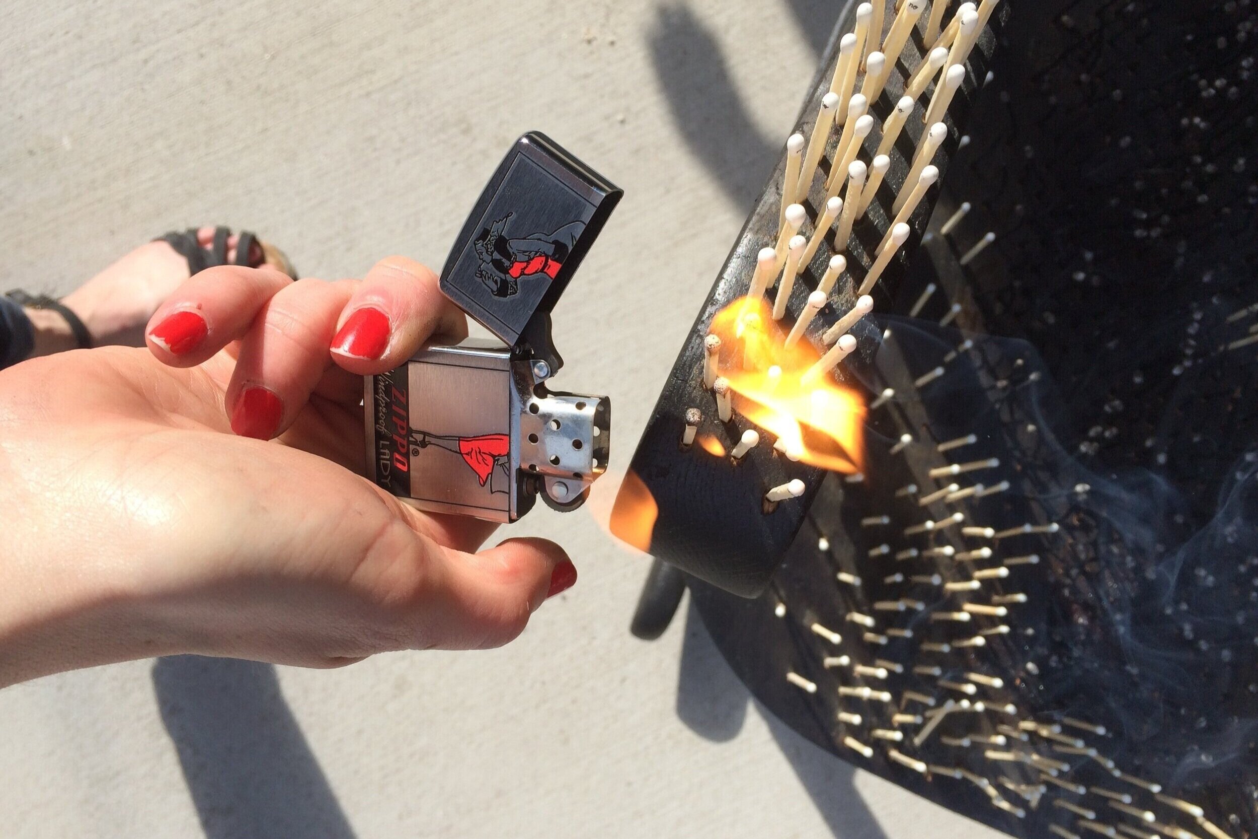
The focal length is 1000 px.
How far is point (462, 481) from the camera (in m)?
0.244
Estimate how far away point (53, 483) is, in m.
0.205
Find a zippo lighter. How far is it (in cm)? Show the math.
Position in the image: (486, 386)
Edge pixels: (463, 514), (554, 144)
Apparent size = √((554 − 463)² + (514 − 144)²) = 381 px
Real size ≈ 8.9 cm
Depth = focal length × real size / apparent size = 1000 × 8.9 / 381 = 23.4 cm
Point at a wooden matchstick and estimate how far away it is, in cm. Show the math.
Position in the image: (816, 144)
Edge pixels: (799, 199), (833, 93)
Apparent size = √((833 − 799)² + (199 − 93)²) = 111 px
Real size ≈ 2.4 cm
Depth = focal length × real size / apparent size = 1000 × 2.4 / 111 = 21.6 cm
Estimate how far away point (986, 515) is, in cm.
29.8
